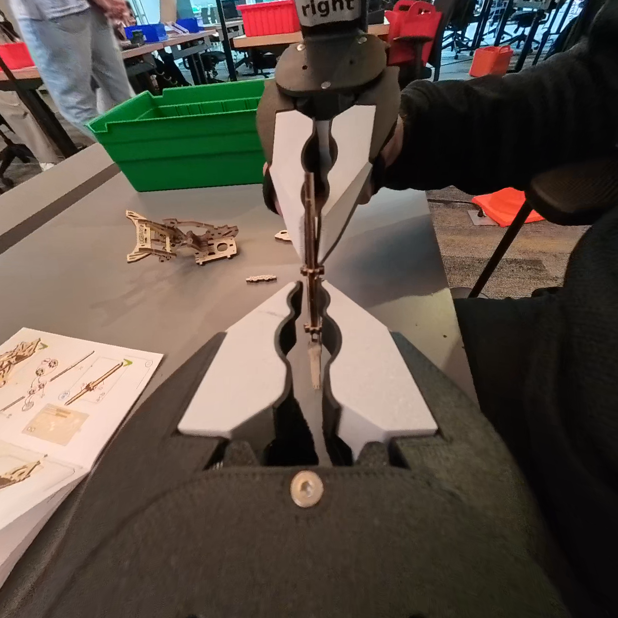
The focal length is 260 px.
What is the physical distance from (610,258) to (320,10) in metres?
0.217

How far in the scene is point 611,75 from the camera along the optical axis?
198 millimetres

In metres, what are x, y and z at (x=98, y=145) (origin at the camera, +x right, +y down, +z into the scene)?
(-0.517, -0.403, 0.637)

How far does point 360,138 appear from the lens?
5.95 inches

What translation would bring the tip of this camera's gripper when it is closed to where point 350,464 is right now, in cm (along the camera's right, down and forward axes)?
(2.6, 11.5, 1.3)

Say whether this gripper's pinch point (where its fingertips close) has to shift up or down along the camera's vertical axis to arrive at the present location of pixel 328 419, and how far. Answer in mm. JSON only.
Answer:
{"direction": "down", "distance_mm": 91}

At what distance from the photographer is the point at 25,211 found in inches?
17.07

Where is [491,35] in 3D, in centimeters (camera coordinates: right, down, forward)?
(308.8, -464.4, 439.9)

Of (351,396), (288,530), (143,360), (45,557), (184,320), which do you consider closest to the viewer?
(288,530)

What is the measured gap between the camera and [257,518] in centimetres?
4.5

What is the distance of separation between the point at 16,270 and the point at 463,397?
1.607ft

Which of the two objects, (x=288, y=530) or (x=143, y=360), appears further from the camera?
(x=143, y=360)

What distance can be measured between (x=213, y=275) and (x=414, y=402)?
270 mm

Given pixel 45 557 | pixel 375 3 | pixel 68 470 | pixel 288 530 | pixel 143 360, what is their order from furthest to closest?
pixel 375 3, pixel 143 360, pixel 68 470, pixel 45 557, pixel 288 530

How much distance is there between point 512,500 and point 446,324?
0.639 ft

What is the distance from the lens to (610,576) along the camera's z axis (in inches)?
4.37

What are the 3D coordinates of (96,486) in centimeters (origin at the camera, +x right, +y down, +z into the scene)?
(-4.4, 3.6, 5.3)

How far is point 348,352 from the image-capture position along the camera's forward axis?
86mm

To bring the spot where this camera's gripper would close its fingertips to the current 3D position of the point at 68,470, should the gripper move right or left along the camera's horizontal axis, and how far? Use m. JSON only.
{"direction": "left", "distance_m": 0.159}

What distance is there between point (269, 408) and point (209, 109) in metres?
0.635

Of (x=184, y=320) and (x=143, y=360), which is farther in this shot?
(x=184, y=320)

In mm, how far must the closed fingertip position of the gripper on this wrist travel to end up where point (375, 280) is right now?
136

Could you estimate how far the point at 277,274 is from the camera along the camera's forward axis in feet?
0.940

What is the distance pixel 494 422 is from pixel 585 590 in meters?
0.077

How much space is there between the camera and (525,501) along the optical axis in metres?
0.051

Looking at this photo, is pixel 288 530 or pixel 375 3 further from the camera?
pixel 375 3

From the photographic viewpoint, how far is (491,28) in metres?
4.317
